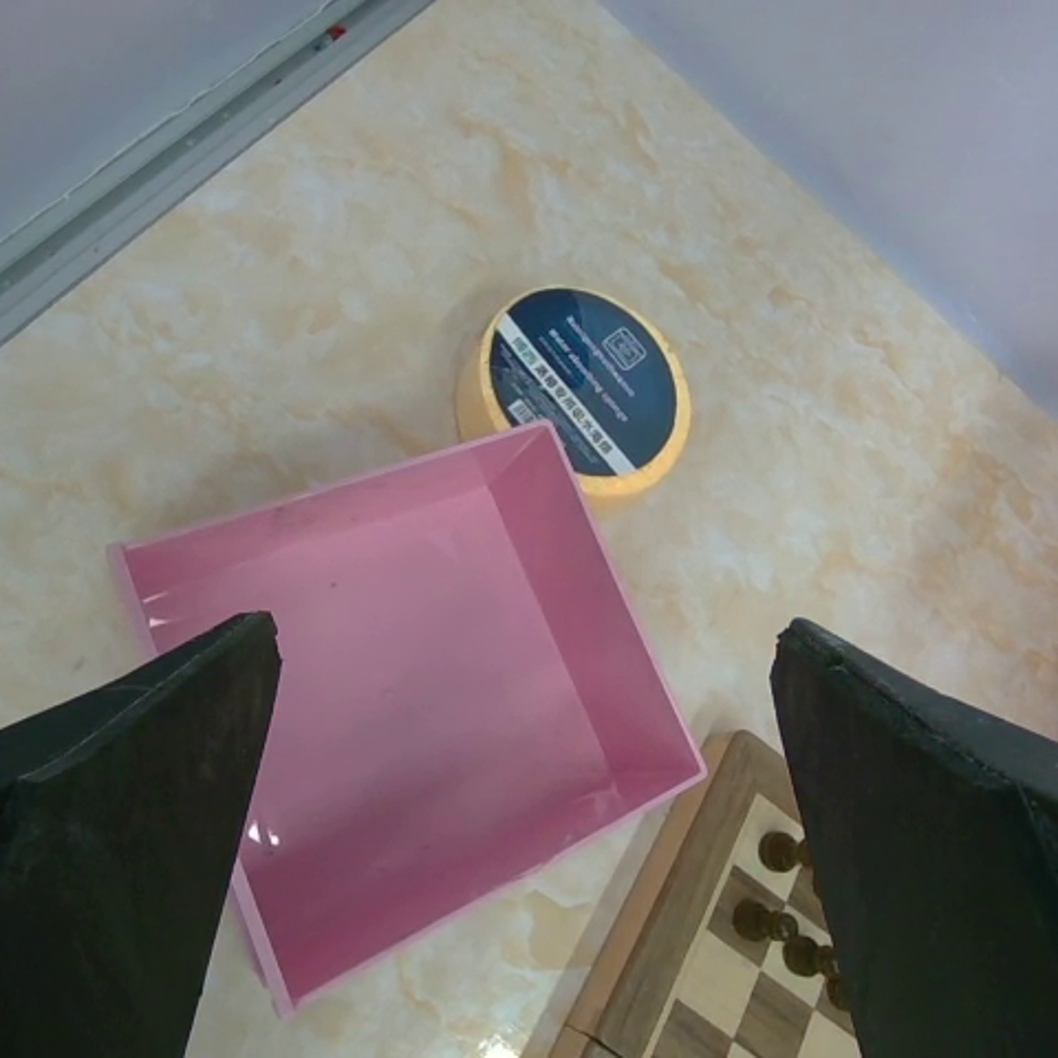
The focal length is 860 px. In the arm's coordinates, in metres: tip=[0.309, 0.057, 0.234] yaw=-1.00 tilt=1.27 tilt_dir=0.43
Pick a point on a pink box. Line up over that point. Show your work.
Pink box: pixel (474, 717)
Where the gripper would land: (304, 763)
Gap right in the picture: about 0.069 m
Gap up in the picture: about 0.022 m
Picture right, in the arm's axes = (cos(yaw), sin(yaw)) = (cos(-1.00), sin(-1.00)) = (0.540, -0.841)
Picture up, in the arm's axes = (-sin(yaw), cos(yaw)) = (0.841, 0.540)
Move = gap right * picture right + gap up * picture up = 0.069 * (0.540, -0.841) + 0.022 * (0.841, 0.540) = (0.056, -0.046) m
Goal = tip + move = (0.309, 0.057) + (0.056, -0.046) = (0.365, 0.011) m
Length of the move = sqrt(0.056^2 + (-0.046)^2) = 0.072 m
Lined up before moving (within 0.02 m)? 0.072 >= 0.02, so no
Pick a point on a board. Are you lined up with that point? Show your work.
Board: pixel (675, 986)
Where the gripper would land: (304, 763)
Gap right in the picture: about 0.150 m
Gap up in the picture: about -0.082 m
Picture right, in the arm's axes = (cos(yaw), sin(yaw)) = (cos(-1.00), sin(-1.00)) = (0.540, -0.841)
Picture up, in the arm's axes = (-sin(yaw), cos(yaw)) = (0.841, 0.540)
Move = gap right * picture right + gap up * picture up = 0.150 * (0.540, -0.841) + (-0.082) * (0.841, 0.540) = (0.012, -0.170) m
Goal = tip + move = (0.309, 0.057) + (0.012, -0.170) = (0.321, -0.113) m
Length of the move = sqrt(0.012^2 + (-0.170)^2) = 0.170 m
Lined up (within 0.02 m)? 0.170 >= 0.02, so no
